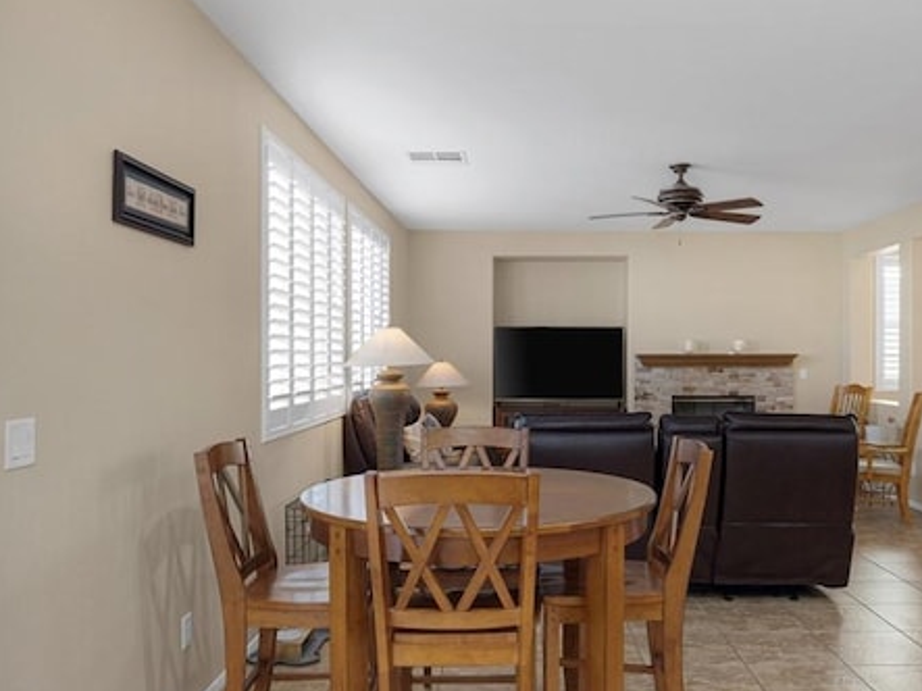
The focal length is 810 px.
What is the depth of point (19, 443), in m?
1.998
